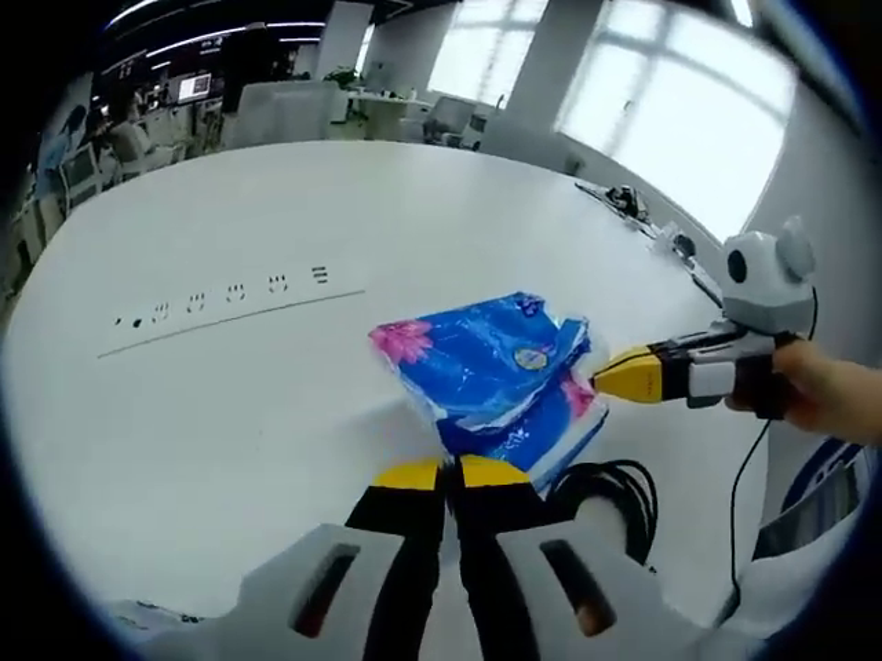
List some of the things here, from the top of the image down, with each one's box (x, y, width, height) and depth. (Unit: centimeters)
office chair: [398, 96, 79, 50]; 223.1 cm
black coiled cable: [546, 460, 113, 105]; 17.4 cm

